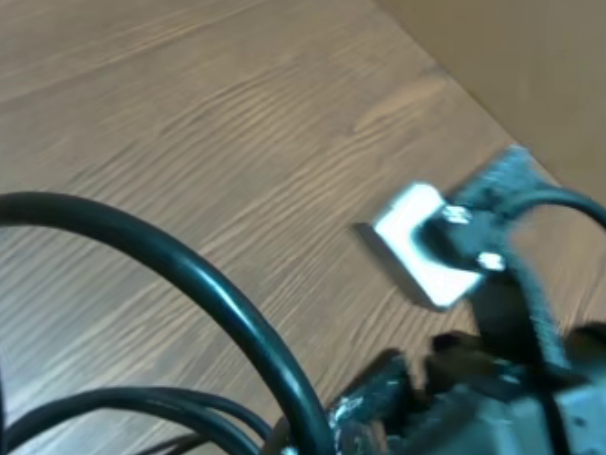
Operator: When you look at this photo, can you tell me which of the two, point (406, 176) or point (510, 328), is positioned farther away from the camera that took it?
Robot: Point (406, 176) lies farther out.
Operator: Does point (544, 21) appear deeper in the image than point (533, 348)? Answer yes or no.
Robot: yes
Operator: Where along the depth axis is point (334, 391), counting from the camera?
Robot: 21.3 inches, roughly.
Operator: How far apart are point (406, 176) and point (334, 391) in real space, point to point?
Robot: Best guess: 12.1 inches.
